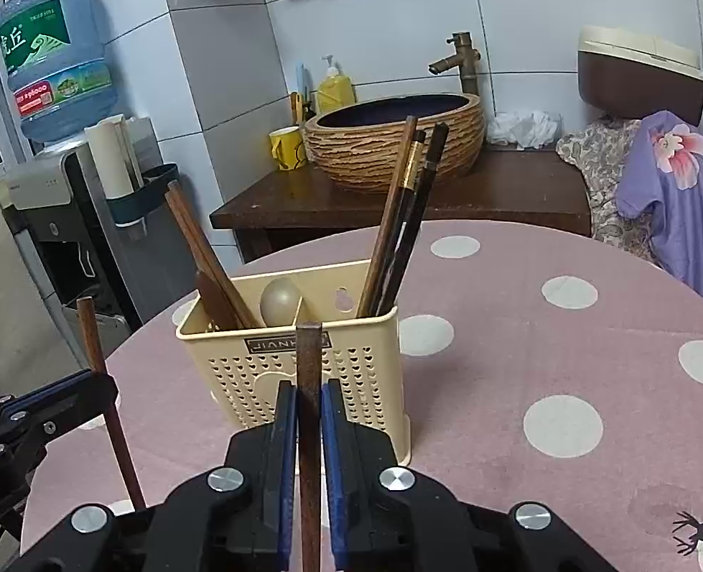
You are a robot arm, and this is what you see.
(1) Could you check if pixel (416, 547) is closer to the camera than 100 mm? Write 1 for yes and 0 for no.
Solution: 1
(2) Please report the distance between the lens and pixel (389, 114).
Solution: 1033 mm.
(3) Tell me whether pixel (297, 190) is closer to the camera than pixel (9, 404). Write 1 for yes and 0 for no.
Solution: 0
